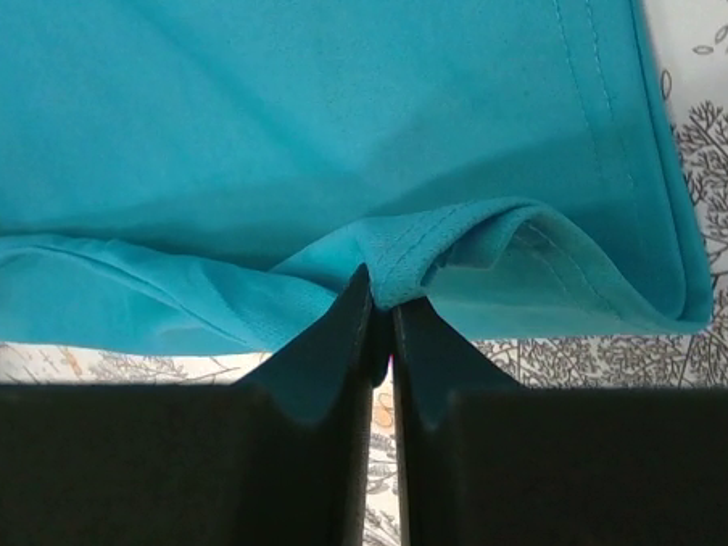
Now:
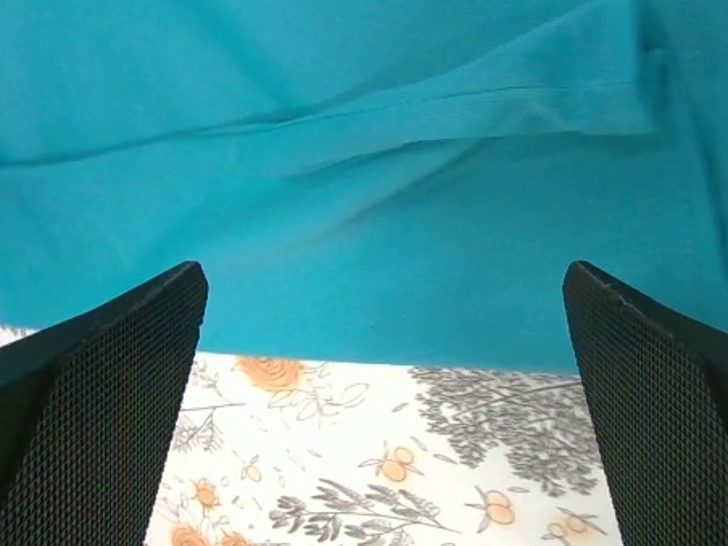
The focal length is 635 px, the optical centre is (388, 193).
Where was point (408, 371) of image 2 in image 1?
hidden
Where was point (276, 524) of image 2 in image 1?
hidden
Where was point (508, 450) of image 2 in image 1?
hidden
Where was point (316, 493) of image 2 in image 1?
hidden
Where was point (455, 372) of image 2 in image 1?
hidden
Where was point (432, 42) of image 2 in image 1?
out of view
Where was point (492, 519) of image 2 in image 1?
hidden
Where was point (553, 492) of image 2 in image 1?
hidden
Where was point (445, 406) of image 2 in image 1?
hidden
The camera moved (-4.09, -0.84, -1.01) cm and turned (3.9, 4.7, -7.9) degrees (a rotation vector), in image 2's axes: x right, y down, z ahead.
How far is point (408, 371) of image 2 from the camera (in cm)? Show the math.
Same point in image 1: hidden, so can't triangulate
Estimated depth ≈ 24.9 cm
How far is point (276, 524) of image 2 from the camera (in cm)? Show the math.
Same point in image 1: hidden, so can't triangulate
Estimated depth ≈ 31.9 cm
